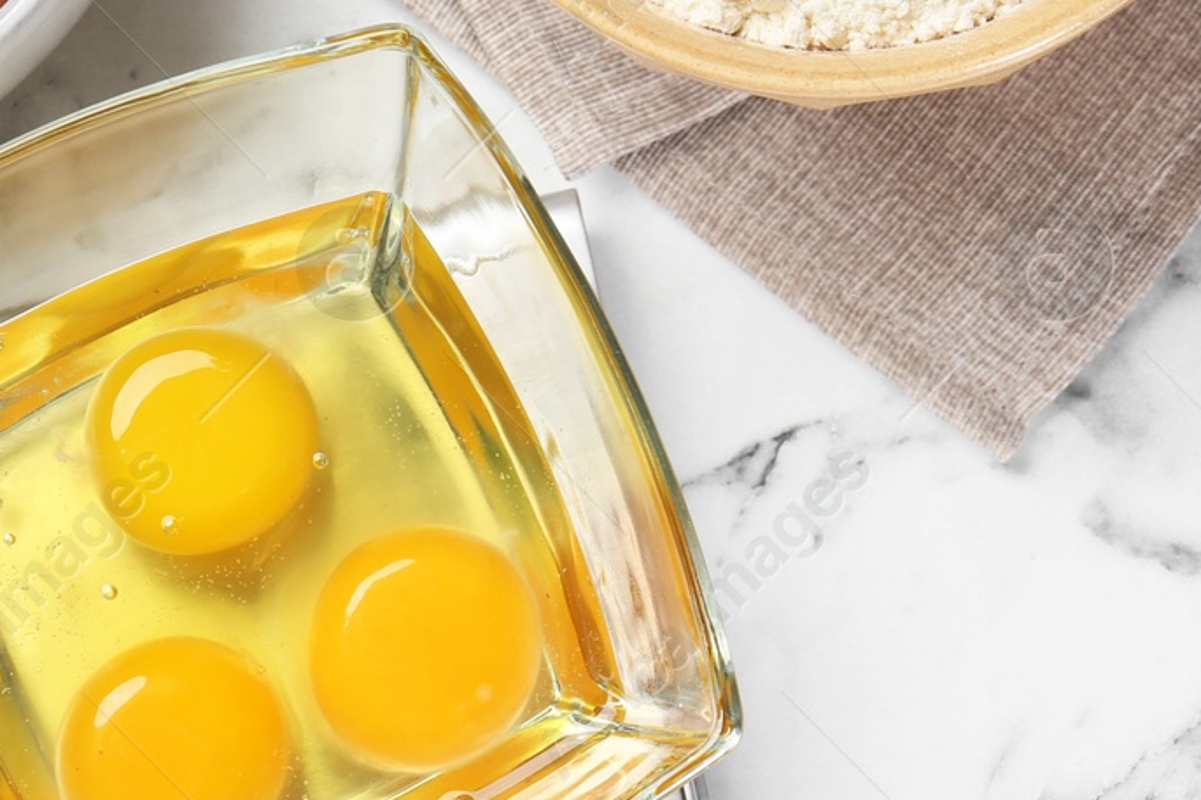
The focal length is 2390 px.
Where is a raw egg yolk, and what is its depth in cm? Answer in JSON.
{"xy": [424, 648], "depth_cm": 38.9}
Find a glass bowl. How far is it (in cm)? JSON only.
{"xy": [90, 237], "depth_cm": 38.0}
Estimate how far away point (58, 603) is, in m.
0.40
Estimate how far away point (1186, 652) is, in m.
0.44
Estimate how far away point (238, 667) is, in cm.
39.4
